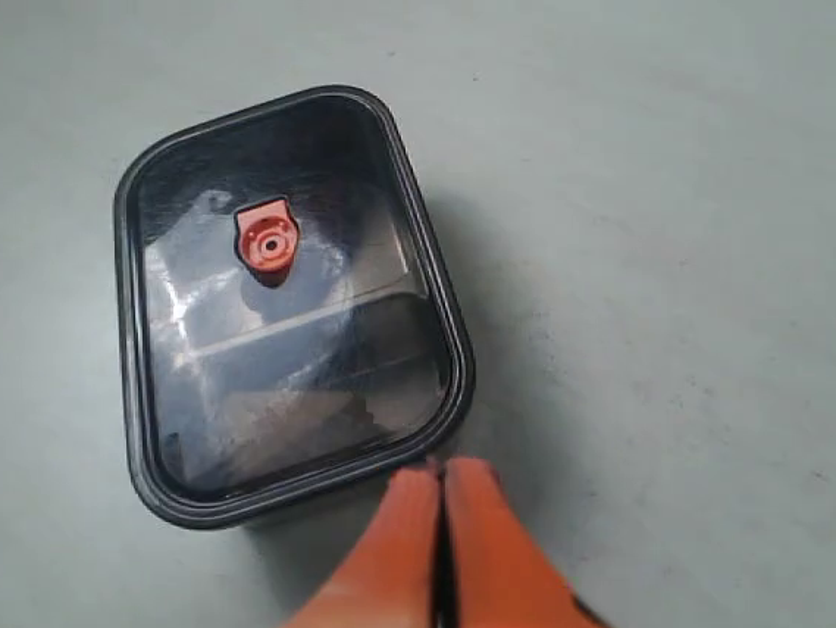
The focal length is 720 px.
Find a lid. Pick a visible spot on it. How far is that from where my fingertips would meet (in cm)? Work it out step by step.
Where the fingertips would meet: pixel (444, 513), depth ≈ 12.0 cm
Lid: pixel (296, 339), depth ≈ 32.4 cm
Ahead = object depth - fingertip depth = 32.4 - 12.0 = 20.4 cm
Right of the fingertips ≈ -6.7 cm
Down from the fingertips ≈ -2.4 cm
Straight-line distance = sqrt(ahead^2 + right^2 + down^2) = sqrt(20.4^2 + (-6.7)^2 + (-2.4)^2) = 21.6 cm
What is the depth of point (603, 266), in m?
0.396
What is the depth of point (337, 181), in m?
0.360
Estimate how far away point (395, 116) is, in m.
0.474
